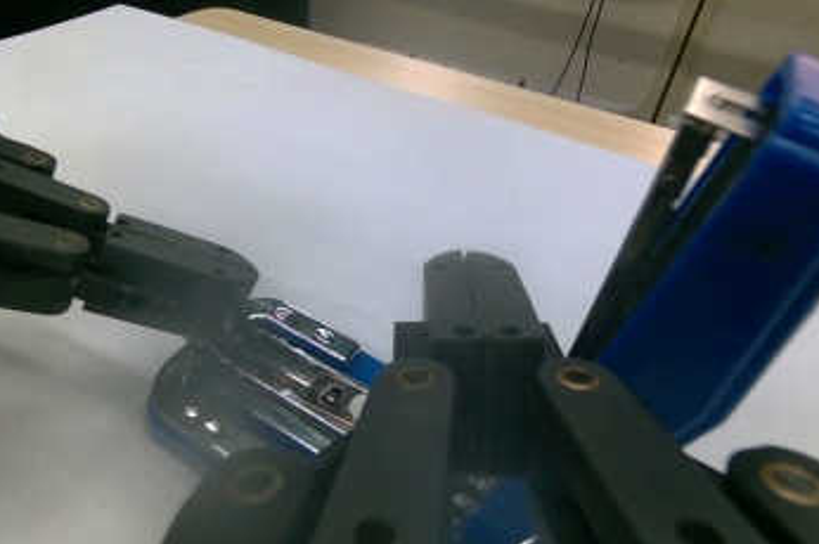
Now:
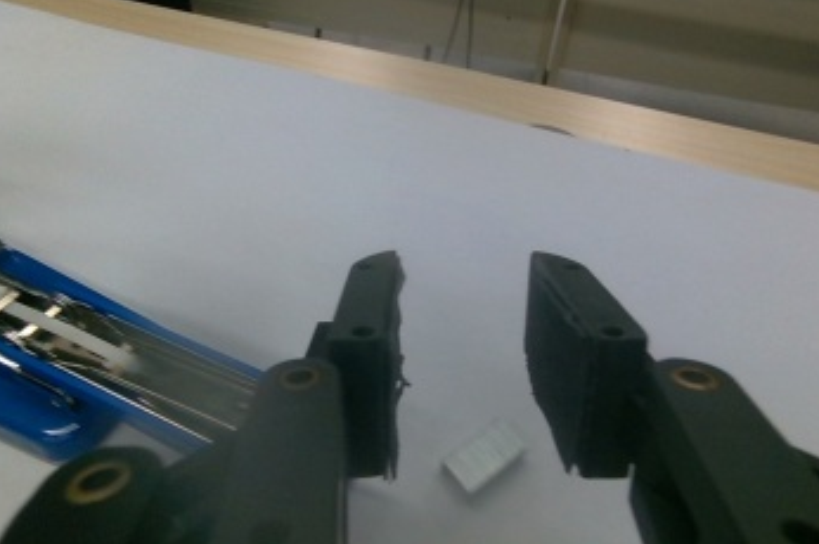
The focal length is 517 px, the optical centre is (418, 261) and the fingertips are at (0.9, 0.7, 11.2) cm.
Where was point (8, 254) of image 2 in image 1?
[360, 356]
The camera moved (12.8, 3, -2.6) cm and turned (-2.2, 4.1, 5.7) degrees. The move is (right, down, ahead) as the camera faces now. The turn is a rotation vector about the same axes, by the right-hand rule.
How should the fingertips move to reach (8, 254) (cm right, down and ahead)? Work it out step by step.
In image 1: (360, 356)
Lens distortion: small
With the camera's turn undone = (360, 356) rotated by (2.2, -4.1, -5.7) degrees = (332, 344)
Parallax in x = 332 - 8 = 324 px
Pixels from centre = 332 - 418 = -86 px
Depth = (focal length · move right - pixels from centre · move ahead) / parallax = (517 · 12.8 - (-86) · (-2.6)) / 324 = (6617.6 - 223.6) / 324 = 6394 / 324 = 19.7 cm
Right of the camera ≈ -15.8 cm
Down from the camera ≈ -0.3 cm
Offset = (right, down, depth) - fingertips = (-15.8, -0.3, 19.7) - (0.9, 0.7, 11.2) = (-16.7, -1.0, 8.5) cm
Between the fingers? no
